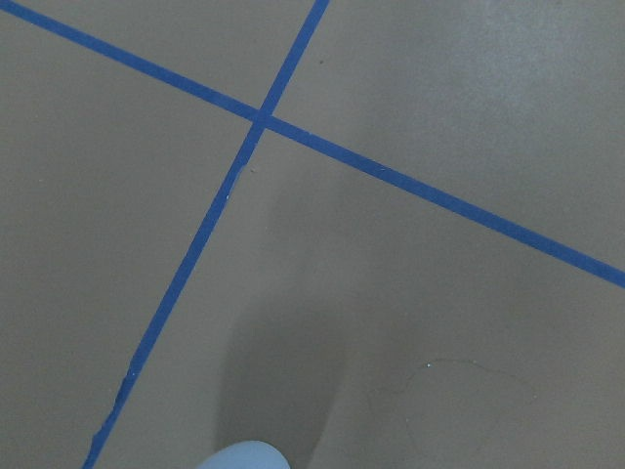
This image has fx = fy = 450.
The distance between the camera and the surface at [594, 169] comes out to 29.5 cm.
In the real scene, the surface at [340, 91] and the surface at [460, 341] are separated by 18.6 cm, point to point.
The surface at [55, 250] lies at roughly 31.6 cm from the camera.
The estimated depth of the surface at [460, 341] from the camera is 29.4 cm.
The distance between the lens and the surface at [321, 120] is 31.0 cm.
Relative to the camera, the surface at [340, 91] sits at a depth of 31.1 cm.
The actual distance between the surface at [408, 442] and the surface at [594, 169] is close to 21.6 cm.
